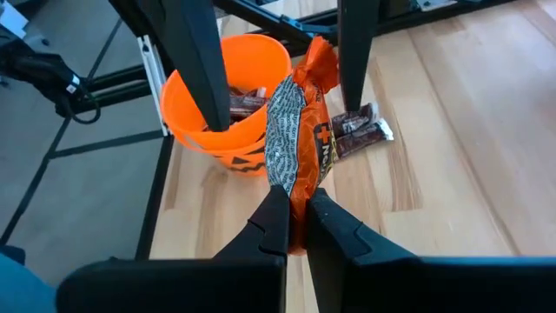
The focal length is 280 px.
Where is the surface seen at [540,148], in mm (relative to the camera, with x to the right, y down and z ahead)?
(265, -6, 281)

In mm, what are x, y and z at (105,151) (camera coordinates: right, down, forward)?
(-1103, -18, 1816)

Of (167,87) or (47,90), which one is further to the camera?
(47,90)

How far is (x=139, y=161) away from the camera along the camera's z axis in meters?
1.681

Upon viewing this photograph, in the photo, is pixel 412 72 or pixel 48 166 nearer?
pixel 412 72

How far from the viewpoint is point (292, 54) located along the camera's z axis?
457mm

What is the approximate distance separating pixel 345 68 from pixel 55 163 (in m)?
2.366

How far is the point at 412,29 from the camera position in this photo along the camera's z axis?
1.388 ft

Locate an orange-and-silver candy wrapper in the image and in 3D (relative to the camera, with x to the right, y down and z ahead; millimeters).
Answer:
(300, 140), at (8, -5, 94)

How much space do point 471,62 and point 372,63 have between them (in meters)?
0.122

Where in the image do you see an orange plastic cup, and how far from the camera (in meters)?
[252,63], 0.345 meters

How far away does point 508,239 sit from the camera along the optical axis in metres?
0.248

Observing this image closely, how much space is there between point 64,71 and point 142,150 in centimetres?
130.3

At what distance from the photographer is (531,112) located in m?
0.302

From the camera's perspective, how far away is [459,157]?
0.980ft

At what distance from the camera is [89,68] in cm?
241.8

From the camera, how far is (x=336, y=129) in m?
0.346

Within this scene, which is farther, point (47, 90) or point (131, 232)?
point (131, 232)

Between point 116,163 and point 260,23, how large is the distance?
5.381 ft
